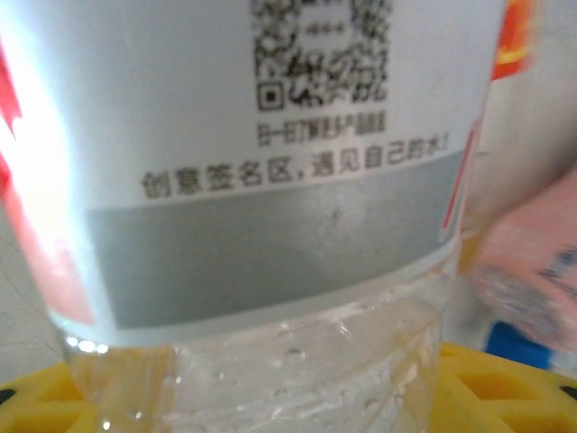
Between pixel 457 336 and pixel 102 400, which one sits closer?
pixel 102 400

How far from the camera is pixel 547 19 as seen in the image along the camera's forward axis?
0.168 m

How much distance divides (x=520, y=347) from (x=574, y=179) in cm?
9.1

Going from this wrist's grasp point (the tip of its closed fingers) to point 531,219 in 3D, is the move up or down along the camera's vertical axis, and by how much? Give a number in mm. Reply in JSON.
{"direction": "up", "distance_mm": 34}

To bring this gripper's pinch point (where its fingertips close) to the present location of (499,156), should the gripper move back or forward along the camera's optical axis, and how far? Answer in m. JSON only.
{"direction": "forward", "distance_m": 0.091}

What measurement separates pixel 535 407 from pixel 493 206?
0.160 m

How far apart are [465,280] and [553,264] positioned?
5.5 centimetres

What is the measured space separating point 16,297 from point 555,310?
0.686 ft

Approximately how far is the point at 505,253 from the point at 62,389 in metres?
0.177

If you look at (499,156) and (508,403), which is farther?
(499,156)

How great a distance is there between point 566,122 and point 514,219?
7.2 centimetres

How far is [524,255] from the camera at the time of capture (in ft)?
0.518

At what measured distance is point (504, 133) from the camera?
180mm

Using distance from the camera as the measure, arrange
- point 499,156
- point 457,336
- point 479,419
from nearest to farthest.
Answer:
point 479,419, point 499,156, point 457,336

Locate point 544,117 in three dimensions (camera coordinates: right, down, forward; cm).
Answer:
(13.9, -5.3, 18.7)

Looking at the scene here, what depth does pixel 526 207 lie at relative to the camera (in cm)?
17.6

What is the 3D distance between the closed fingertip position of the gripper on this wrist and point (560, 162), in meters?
0.205

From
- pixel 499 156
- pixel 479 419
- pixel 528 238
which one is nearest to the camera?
pixel 479 419

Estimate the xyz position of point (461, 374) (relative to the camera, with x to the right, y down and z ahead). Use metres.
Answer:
(0.034, 0.030, 0.068)

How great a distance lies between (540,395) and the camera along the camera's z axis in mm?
60

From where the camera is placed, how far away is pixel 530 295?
0.515 feet

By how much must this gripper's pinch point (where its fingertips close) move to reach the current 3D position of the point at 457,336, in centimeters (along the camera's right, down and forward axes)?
(10.5, 3.7, 12.0)

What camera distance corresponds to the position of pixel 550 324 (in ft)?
0.518

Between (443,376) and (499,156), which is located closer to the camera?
(443,376)

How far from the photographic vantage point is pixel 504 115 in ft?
0.577

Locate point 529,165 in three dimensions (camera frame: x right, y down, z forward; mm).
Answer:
(137, -29, 194)

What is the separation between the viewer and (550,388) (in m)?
0.062
